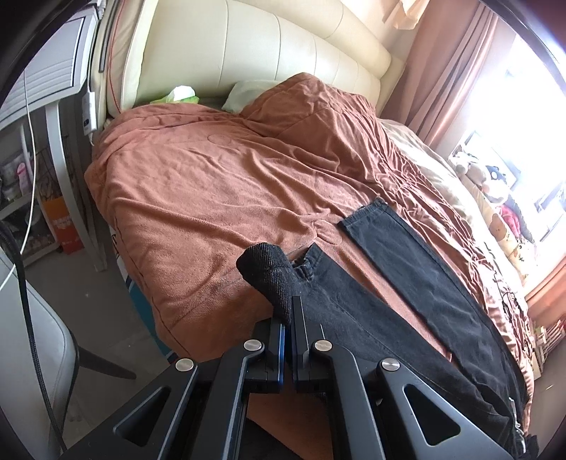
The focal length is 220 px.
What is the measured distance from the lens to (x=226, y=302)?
206mm

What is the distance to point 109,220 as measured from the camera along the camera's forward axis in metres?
0.248

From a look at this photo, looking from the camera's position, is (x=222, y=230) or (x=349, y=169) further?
(x=349, y=169)

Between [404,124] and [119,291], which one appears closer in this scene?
[119,291]

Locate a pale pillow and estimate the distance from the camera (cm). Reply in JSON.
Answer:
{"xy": [244, 96], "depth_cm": 52.3}

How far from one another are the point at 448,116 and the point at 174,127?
66.30 inches

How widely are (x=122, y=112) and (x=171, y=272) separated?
0.441 meters

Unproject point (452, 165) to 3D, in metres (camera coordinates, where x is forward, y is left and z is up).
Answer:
(1.165, -1.248, 0.591)

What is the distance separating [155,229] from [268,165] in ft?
0.906

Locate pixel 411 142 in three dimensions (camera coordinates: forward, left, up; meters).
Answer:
(0.981, -0.727, 0.582)

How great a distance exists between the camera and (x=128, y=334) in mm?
553

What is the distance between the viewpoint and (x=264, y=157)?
444 mm

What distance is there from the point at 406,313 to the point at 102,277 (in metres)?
0.951

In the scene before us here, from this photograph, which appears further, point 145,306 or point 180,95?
point 180,95

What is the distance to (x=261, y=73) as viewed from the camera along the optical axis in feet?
1.873

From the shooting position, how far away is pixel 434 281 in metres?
0.394

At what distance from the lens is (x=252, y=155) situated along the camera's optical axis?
421 mm

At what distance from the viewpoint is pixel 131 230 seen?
0.213 metres

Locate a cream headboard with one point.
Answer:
(265, 53)
